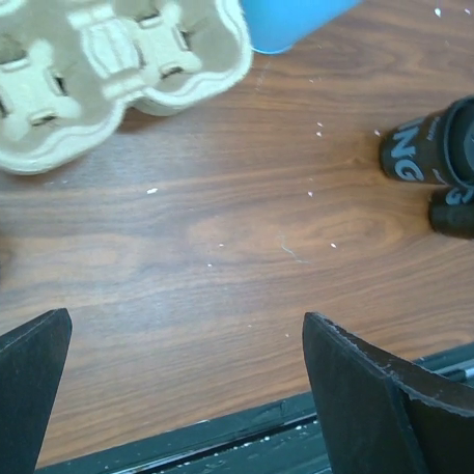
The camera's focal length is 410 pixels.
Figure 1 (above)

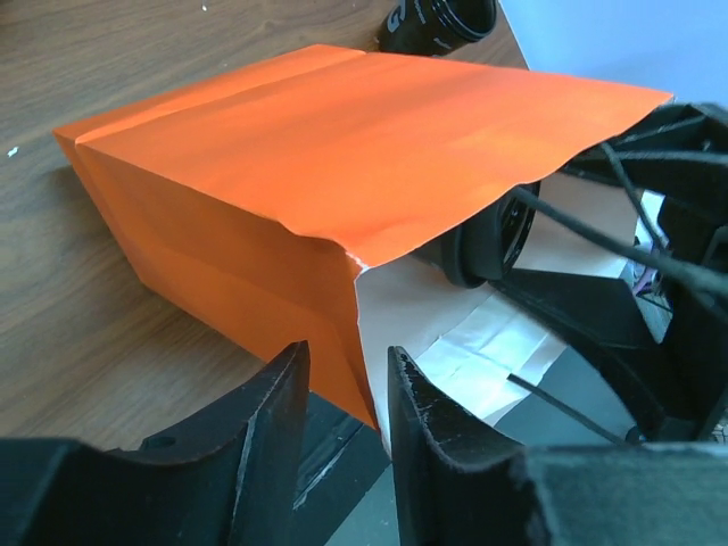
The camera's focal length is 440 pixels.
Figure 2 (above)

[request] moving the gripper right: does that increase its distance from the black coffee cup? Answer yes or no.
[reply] no
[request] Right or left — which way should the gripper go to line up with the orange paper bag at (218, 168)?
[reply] left
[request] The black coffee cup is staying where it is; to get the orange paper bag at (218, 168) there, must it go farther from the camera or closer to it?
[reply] farther
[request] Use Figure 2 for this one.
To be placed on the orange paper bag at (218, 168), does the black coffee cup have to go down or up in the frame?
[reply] down
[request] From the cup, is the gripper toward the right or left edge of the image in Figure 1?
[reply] left
